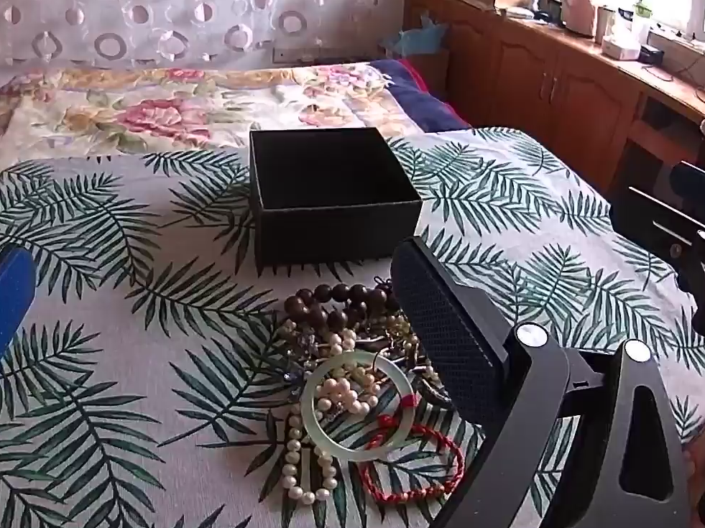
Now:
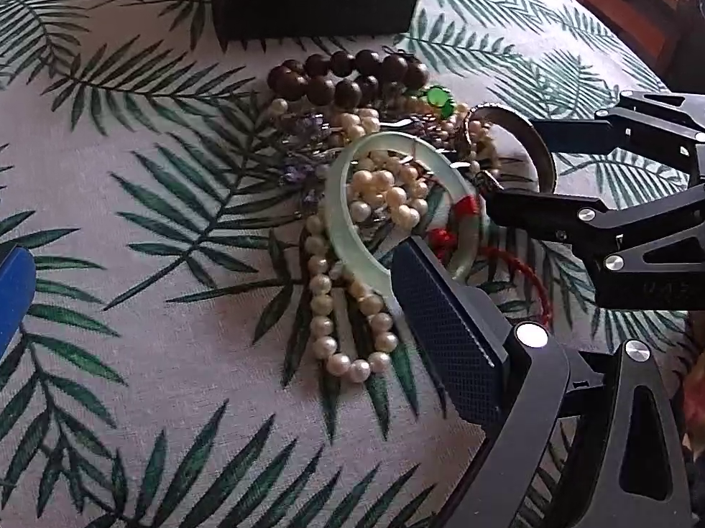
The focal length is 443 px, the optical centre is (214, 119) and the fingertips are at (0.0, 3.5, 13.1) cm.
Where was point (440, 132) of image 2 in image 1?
[403, 346]
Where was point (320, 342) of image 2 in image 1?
[286, 479]
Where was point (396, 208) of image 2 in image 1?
[350, 404]
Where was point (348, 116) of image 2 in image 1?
[334, 336]
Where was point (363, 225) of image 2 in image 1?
[326, 412]
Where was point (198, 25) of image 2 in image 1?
[242, 251]
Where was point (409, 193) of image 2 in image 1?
[366, 391]
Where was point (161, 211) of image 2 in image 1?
[200, 391]
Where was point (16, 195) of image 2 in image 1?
[105, 370]
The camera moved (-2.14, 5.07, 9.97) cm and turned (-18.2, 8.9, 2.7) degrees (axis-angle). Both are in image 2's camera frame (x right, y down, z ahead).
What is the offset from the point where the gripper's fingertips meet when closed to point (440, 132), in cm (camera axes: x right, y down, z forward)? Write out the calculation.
In image 1: (403, 346)
Lens distortion: too large to triangulate
Depth ≈ 19.7 cm
Right of the camera ≈ 11.1 cm
Down from the camera ≈ 0.6 cm
Offset = (right, down, depth) − fingertips = (11.1, 0.6, 19.7) − (0.0, 3.5, 13.1) = (11.1, -2.9, 6.6) cm
If I closed now, would that point be between the fingertips? no
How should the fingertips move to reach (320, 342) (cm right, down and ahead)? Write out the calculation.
In image 1: (286, 479)
Lens distortion: too large to triangulate
Depth ≈ 13.0 cm
Right of the camera ≈ 3.5 cm
Down from the camera ≈ 7.3 cm
Offset = (right, down, depth) − fingertips = (3.5, 7.3, 13.0) − (0.0, 3.5, 13.1) = (3.5, 3.8, -0.1) cm
If I closed now, would that point be between the fingertips? no
